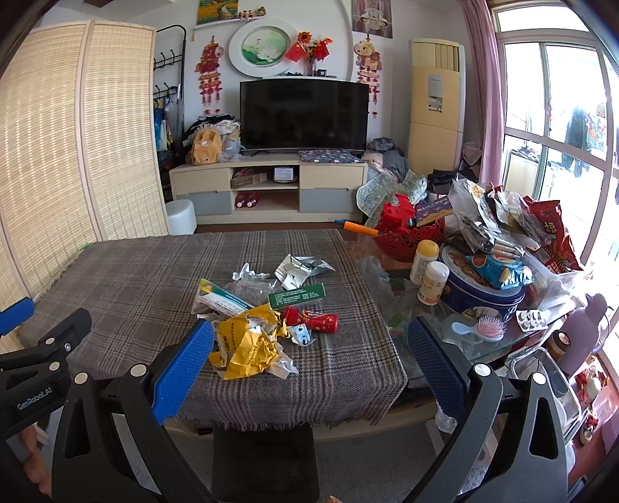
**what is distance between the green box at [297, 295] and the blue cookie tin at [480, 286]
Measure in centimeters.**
36.8

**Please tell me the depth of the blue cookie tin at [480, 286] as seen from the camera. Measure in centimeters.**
39.1

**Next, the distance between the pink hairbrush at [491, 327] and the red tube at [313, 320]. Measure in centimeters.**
35.5

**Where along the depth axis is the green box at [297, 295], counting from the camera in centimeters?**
39.0

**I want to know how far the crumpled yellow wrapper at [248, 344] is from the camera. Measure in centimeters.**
27.3

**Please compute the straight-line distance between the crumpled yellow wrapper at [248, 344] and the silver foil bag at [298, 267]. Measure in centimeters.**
23.1

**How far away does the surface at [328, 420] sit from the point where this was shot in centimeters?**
35.3

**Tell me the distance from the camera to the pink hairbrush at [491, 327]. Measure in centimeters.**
35.1

